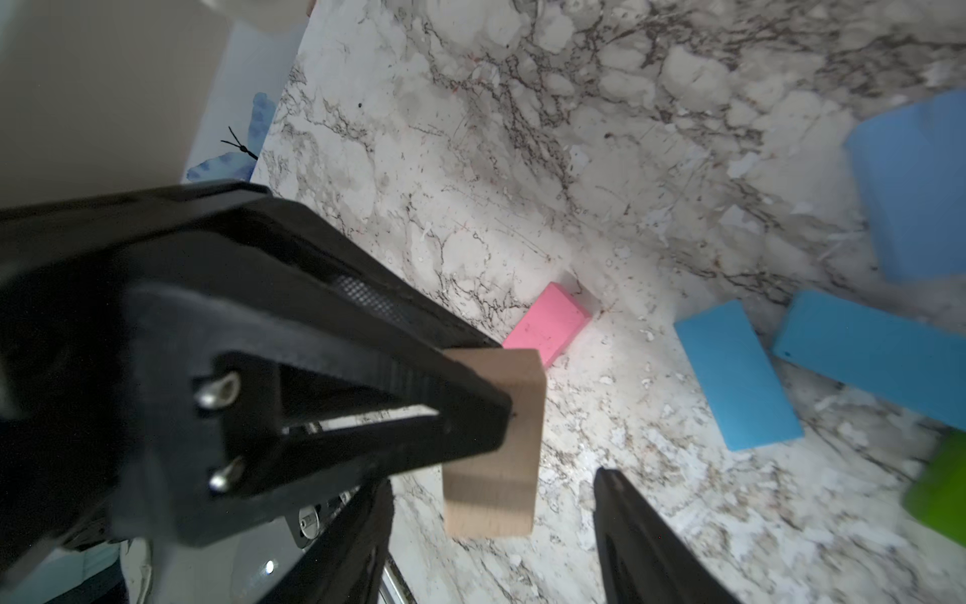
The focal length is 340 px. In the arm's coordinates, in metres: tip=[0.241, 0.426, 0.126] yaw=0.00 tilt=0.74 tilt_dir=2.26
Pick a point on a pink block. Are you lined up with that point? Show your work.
Pink block: pixel (555, 319)
Spot straight below the gripper: (487, 493)
Gap right in the image: about -0.015 m, after correcting for the viewing angle (in raw pixels, the point is right of the landing spot)
Gap up in the image: about 0.048 m
Image right, in the arm's axes = (cos(yaw), sin(yaw)) = (cos(0.00), sin(0.00)) = (1.000, 0.000)
Image up, in the arm's axes = (-sin(yaw), cos(yaw)) = (0.000, 1.000)
Move = gap right * image right + gap up * image up = -0.015 * (1.000, 0.000) + 0.048 * (0.000, 1.000) = (-0.015, 0.048) m
New position = tip + move = (0.241, 0.426) + (-0.015, 0.048) = (0.226, 0.474) m
Distance to move = sqrt((-0.015)^2 + 0.048^2) = 0.050 m
Lined up (within 0.02 m)? 0.050 >= 0.02, so no
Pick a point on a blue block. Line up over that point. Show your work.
Blue block: pixel (752, 411)
Spot straight below the gripper: (487, 493)
Gap right in the image: about 0.074 m
Gap up in the image: about 0.010 m
Image right, in the arm's axes = (cos(yaw), sin(yaw)) = (cos(0.00), sin(0.00)) = (1.000, 0.000)
Image up, in the arm's axes = (-sin(yaw), cos(yaw)) = (0.000, 1.000)
Move = gap right * image right + gap up * image up = 0.074 * (1.000, 0.000) + 0.010 * (0.000, 1.000) = (0.074, 0.010) m
New position = tip + move = (0.241, 0.426) + (0.074, 0.010) = (0.315, 0.436) m
Distance to move = sqrt(0.074^2 + 0.010^2) = 0.075 m
Already lined up (within 0.02 m)? 0.075 >= 0.02, so no
